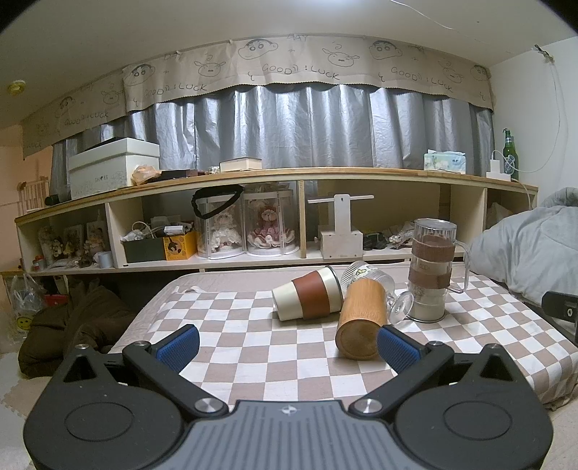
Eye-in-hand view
Work out how far pixel (264, 293) is from pixel (299, 340). I need it in centimeters.
The distance of pixel (264, 293) from pixel (299, 340) is about 18.0 cm.
Distance of pixel (299, 340) from the lens? I need it in centimeters.
From the lens, pixel (299, 340) is about 40.0 cm away.
Given pixel (221, 353) and pixel (264, 293), return the one farther from the camera.
As for pixel (221, 353) and pixel (264, 293), the farther away is pixel (264, 293).
